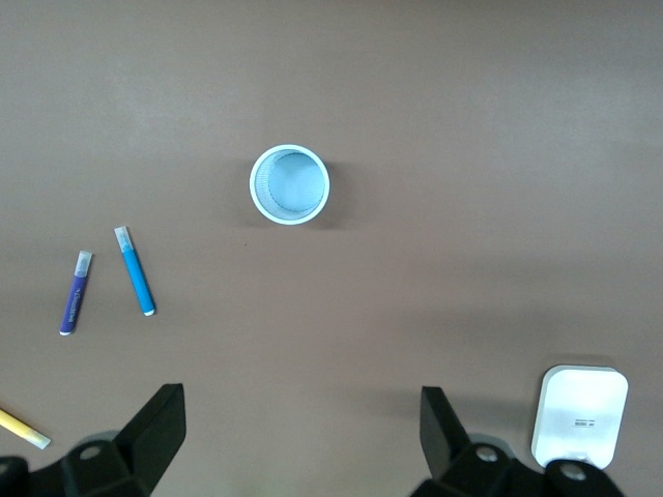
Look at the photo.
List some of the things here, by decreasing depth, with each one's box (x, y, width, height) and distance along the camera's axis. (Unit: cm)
1. yellow marker: [0, 409, 51, 40]; 61.3 cm
2. white plastic box: [531, 366, 97, 103]; 58.5 cm
3. blue marker: [114, 227, 41, 89]; 57.2 cm
4. purple marker: [60, 251, 32, 84]; 57.1 cm
5. light blue cup: [250, 144, 80, 81]; 54.0 cm

